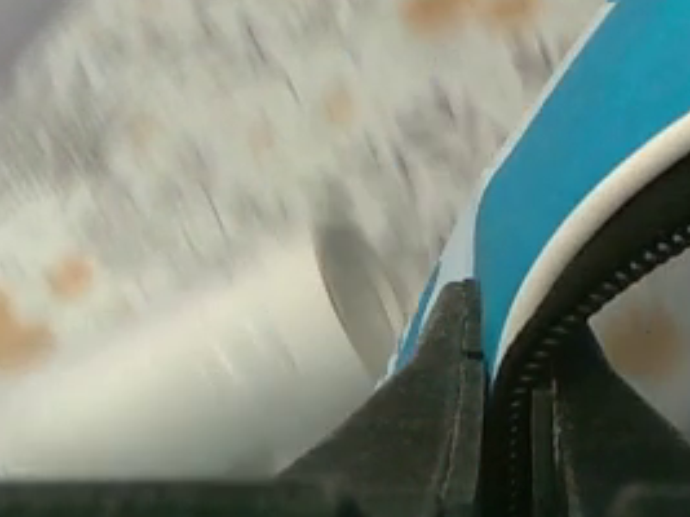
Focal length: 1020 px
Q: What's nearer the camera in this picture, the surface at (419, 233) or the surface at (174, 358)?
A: Weighing the surface at (419, 233) against the surface at (174, 358) for camera distance, the nearer is the surface at (174, 358).
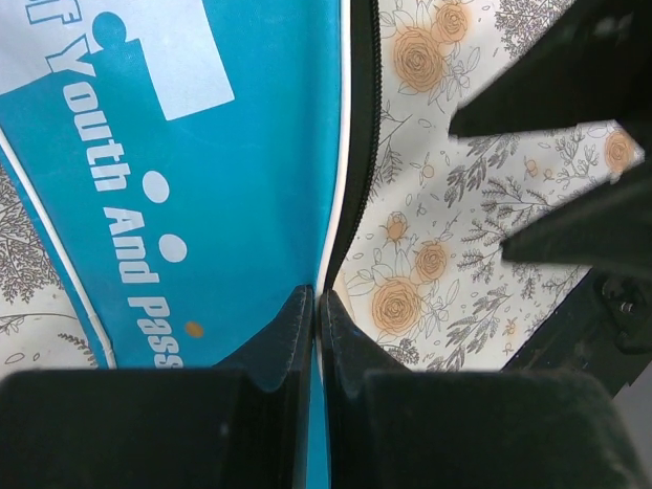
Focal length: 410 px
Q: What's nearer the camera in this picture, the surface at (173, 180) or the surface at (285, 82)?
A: Weighing the surface at (173, 180) against the surface at (285, 82) for camera distance, the nearer is the surface at (285, 82).
